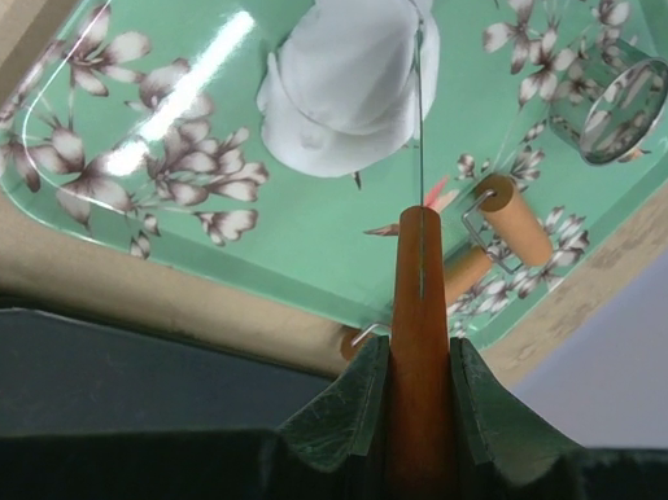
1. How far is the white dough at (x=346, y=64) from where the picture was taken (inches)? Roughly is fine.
Approx. 11 in.
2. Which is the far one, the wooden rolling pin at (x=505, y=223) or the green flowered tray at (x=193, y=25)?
The wooden rolling pin.
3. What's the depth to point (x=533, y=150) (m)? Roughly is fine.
Approx. 0.39 m.
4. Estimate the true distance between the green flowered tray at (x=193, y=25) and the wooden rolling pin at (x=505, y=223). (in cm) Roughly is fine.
Approx. 24 cm.
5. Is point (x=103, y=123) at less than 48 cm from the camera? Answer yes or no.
Yes.
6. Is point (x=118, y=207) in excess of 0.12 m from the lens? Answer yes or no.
Yes.
